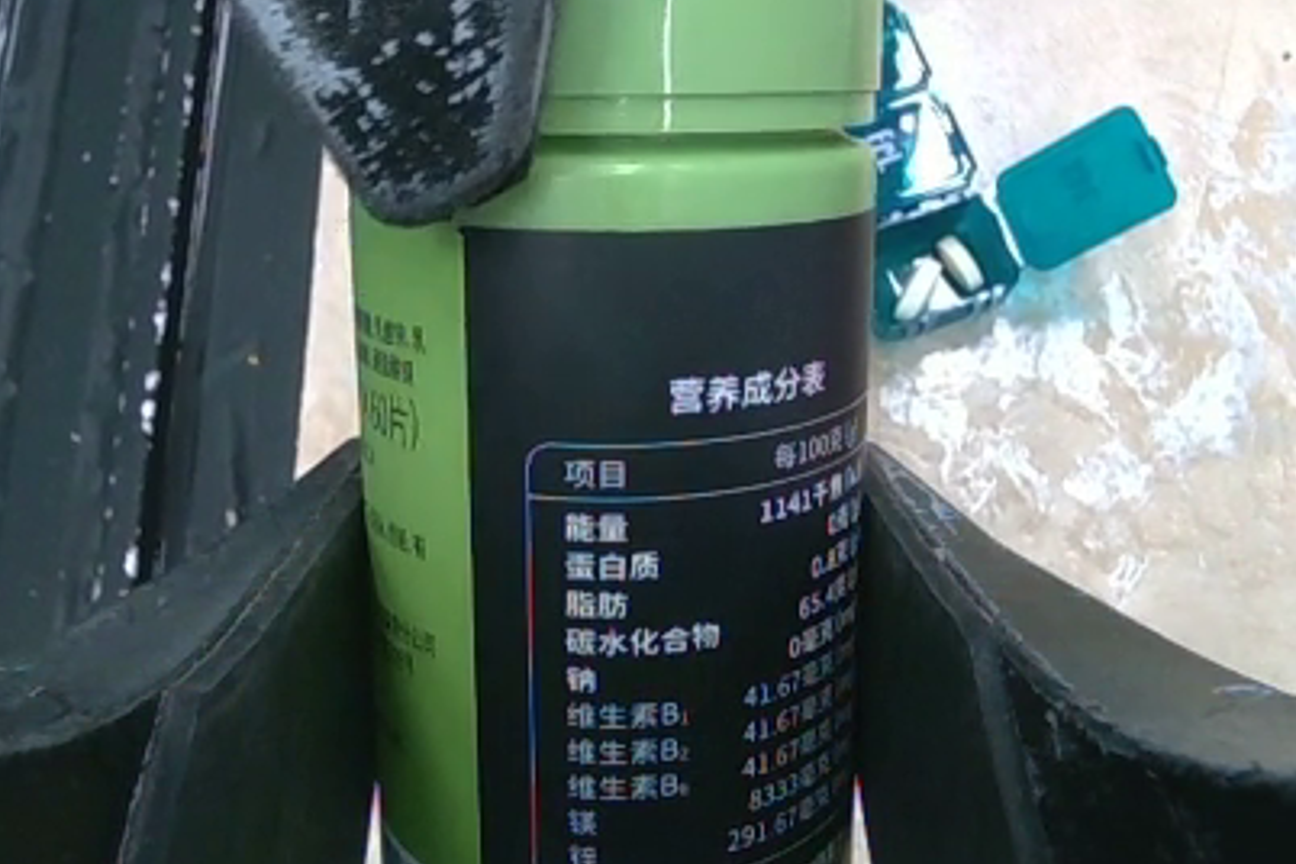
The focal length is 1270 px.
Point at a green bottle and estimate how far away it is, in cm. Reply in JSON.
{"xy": [610, 362], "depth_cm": 9.9}
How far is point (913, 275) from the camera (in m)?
0.33
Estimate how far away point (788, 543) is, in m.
0.11
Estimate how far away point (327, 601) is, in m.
0.11
